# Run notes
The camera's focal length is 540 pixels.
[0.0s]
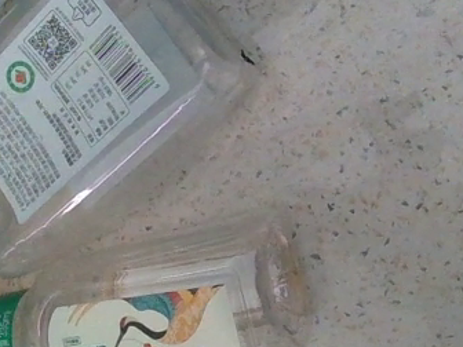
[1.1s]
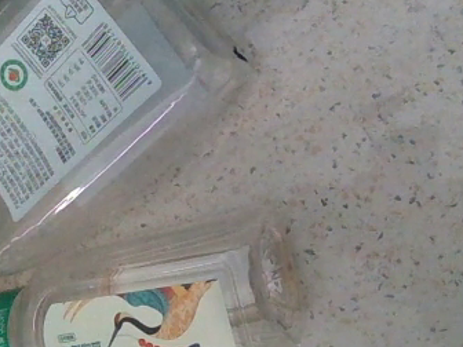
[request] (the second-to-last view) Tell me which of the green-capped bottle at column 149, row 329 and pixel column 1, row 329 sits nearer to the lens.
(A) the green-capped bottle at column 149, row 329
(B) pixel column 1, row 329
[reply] A
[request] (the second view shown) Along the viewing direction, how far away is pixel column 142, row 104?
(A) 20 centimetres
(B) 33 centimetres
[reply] A
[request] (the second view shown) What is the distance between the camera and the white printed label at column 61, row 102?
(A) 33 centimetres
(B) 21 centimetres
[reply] B
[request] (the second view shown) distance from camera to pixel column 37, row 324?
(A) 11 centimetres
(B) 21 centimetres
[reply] B
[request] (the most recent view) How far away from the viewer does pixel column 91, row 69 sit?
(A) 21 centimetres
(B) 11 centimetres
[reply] A
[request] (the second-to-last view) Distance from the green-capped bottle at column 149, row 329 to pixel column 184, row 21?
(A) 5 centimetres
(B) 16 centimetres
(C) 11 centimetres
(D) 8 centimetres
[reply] C
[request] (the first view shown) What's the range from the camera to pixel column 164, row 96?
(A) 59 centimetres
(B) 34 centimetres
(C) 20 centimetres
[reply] C
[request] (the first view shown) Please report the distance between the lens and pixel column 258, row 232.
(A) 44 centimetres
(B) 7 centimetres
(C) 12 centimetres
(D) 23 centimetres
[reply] D
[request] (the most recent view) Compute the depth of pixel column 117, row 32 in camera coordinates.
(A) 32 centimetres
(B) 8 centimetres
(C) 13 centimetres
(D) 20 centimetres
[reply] D
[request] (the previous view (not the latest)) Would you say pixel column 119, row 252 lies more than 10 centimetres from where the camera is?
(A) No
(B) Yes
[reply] B
